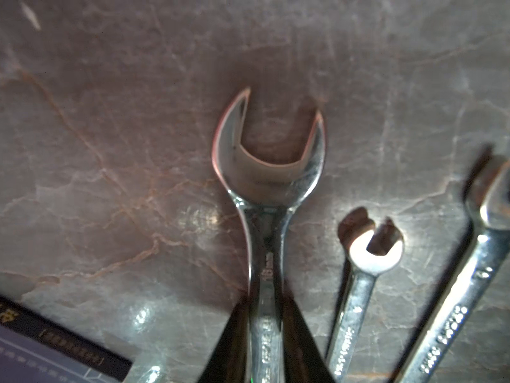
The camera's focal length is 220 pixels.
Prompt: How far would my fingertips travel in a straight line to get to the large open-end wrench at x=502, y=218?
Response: The fingertips are 9.0 cm from the large open-end wrench at x=502, y=218.

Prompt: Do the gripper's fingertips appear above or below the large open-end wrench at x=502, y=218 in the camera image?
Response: The gripper's fingertips appear below the large open-end wrench at x=502, y=218 in the camera image.

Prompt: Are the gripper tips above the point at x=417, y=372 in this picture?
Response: Yes.

